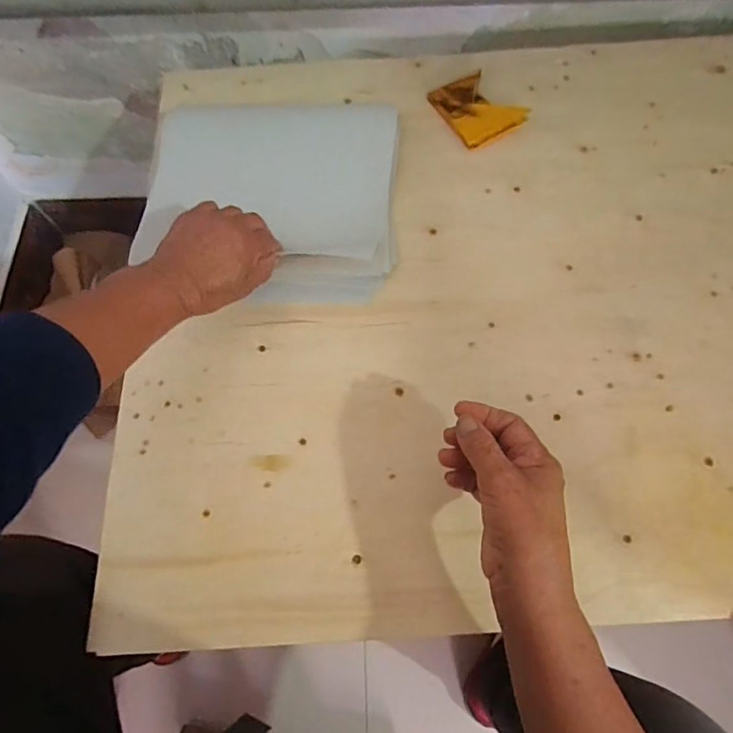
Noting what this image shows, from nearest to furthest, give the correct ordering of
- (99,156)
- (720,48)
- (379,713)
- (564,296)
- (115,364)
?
(115,364), (564,296), (720,48), (379,713), (99,156)

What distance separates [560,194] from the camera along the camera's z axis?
516 mm

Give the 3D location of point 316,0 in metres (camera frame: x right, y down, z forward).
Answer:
(-0.056, -0.407, 0.541)

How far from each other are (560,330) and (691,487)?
0.171m

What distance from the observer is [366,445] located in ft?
1.395

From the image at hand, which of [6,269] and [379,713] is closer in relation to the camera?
[379,713]

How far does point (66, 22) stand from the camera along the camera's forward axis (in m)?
0.624

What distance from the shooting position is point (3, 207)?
0.848m

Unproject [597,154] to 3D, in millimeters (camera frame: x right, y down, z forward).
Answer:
(253, -233, 534)

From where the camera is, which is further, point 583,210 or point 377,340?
point 583,210

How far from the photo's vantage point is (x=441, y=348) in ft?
1.508

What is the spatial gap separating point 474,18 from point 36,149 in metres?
0.718

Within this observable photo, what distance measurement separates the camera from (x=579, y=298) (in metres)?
0.476

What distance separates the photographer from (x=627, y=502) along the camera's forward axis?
40.2cm

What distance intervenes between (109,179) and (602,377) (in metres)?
0.892

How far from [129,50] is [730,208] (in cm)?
76.4

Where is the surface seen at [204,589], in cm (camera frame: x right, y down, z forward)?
(-12.8, 17.6, 38.4)

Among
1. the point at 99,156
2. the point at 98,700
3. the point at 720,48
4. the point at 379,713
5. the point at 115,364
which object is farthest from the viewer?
the point at 99,156

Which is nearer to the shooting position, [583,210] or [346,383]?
[346,383]

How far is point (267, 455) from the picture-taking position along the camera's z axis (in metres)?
0.425

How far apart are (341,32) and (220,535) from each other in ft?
2.082

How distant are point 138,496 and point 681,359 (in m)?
0.497

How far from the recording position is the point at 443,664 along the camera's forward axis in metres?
0.722
